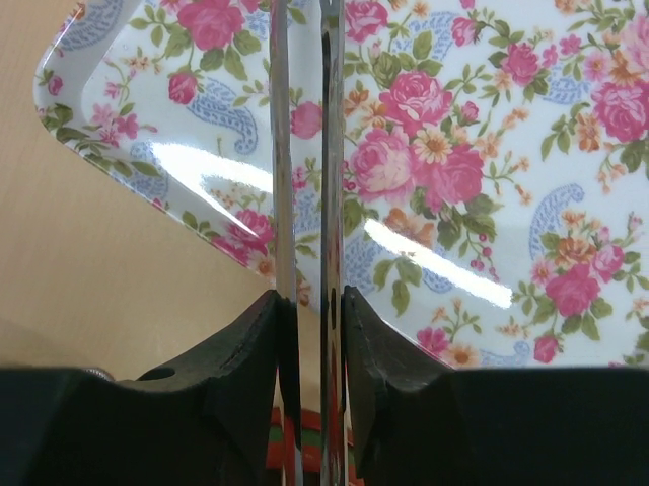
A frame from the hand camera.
- The pink-flowered tray near <477, 152> from the point at <116, 231>, distance, in inches? Roughly is fine. Reply in plain English.
- It's about 6 in.
- The point at <599, 457> from the point at <562, 157>, distance, in inches? Roughly is fine. Reply in plain English.
- It's about 7 in.
- The point at <632, 204> from the point at <407, 74>, distance, in inches? Roughly is fine. Reply in plain English.
- It's about 5 in.
- The point at <130, 175> from the point at <241, 38>, distance, in inches? Roughly is fine. Reply in plain English.
- It's about 3 in.
- Camera-to-pink-flowered tray near <477, 152> range, in inches? Roughly is fine. Reply in plain English.
- Estimated at 7 in.
- Next: the point at <599, 457> or the point at <407, 74>, which is closer to the camera? Reply in plain English.
- The point at <599, 457> is closest.
- Range to the point at <562, 157>, in inches? Roughly is fine. Reply in plain English.
- It's about 7 in away.
